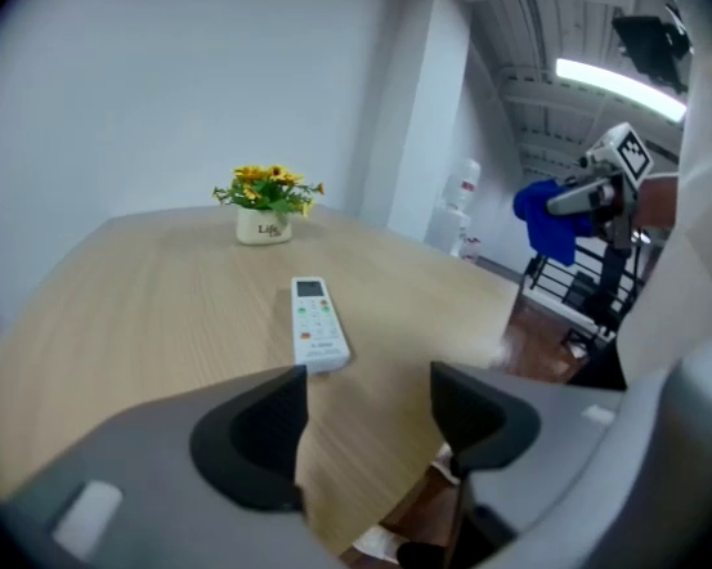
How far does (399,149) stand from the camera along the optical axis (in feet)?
2.85

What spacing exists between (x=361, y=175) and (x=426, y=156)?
0.41 metres

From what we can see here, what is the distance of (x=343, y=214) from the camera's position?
0.82m

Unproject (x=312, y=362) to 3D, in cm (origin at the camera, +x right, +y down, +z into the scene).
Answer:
(-3.4, 6.1, 14.4)

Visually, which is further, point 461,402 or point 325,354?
point 325,354

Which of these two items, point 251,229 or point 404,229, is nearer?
point 251,229

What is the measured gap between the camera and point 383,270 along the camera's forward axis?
358 mm

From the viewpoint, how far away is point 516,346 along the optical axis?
1.23 meters

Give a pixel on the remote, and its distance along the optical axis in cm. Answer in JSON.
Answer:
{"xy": [318, 325], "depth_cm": 17.8}

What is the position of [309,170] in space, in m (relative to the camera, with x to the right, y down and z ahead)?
(-0.231, -0.565, 0.856)

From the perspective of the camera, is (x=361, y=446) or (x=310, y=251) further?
(x=310, y=251)

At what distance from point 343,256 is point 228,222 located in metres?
0.38

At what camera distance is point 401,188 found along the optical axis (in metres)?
0.98

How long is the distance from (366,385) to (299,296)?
0.12m

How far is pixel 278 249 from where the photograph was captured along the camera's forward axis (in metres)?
0.37

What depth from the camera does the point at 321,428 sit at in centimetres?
11.3

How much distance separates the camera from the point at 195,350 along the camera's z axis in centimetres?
13.8

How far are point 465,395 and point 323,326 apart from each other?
0.437 ft
